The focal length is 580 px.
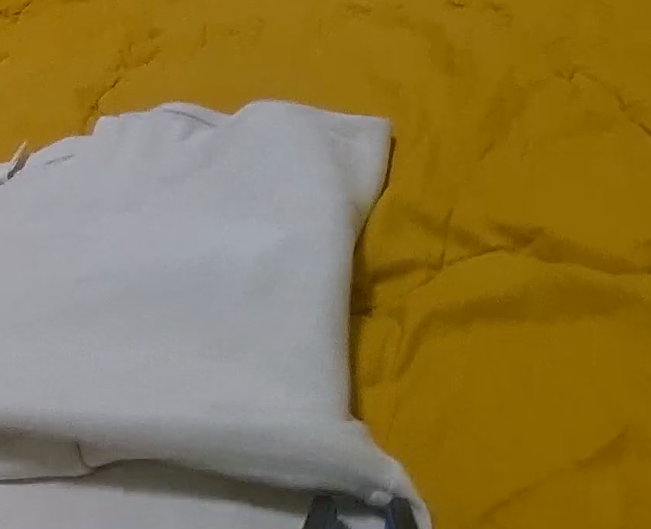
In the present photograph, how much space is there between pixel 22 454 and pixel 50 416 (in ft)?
0.07

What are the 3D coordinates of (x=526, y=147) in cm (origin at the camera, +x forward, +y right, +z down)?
(27.0, 9.7, -6.1)

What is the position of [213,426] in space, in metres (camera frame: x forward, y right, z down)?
(0.145, -0.030, 0.042)

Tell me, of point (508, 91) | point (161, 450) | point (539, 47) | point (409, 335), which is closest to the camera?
point (161, 450)

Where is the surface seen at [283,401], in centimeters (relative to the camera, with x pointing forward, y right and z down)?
(15.0, -1.1, 3.6)

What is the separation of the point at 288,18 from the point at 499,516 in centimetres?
45.1

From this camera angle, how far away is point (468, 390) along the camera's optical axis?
166 millimetres

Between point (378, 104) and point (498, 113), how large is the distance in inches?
2.67

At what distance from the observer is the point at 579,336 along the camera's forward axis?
17.6cm

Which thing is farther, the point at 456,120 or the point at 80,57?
the point at 80,57

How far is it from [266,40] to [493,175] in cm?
26.4

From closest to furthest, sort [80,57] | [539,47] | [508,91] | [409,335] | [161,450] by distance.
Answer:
[161,450] < [409,335] < [508,91] < [539,47] < [80,57]

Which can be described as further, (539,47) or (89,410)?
(539,47)

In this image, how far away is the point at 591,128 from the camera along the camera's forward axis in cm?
28.3

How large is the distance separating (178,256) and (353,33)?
0.29 metres

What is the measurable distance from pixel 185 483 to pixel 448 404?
0.08m

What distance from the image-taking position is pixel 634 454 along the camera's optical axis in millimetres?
139

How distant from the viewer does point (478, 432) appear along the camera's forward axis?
0.15 meters

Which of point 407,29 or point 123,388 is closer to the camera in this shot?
point 123,388

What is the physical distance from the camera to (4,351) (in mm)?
181

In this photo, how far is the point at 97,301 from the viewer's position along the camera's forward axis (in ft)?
0.64

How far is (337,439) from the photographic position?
5.44 inches

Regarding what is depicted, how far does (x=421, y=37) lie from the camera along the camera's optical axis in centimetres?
39.7
